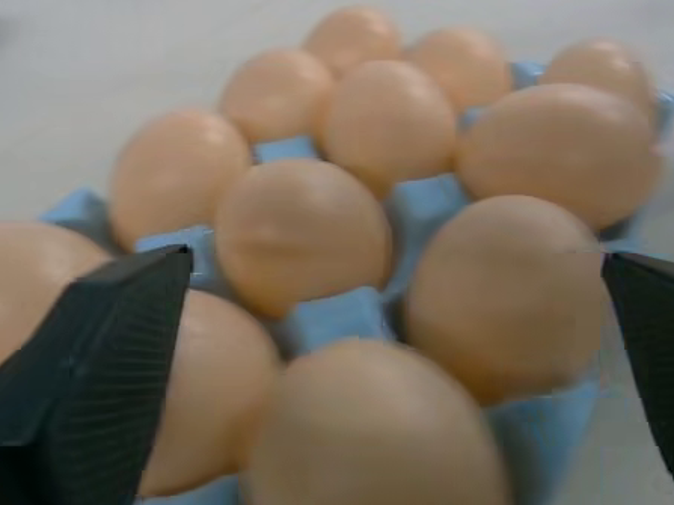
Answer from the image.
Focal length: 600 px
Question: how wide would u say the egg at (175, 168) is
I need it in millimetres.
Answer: Roughly 39 mm

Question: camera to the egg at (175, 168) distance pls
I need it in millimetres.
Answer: Roughly 149 mm

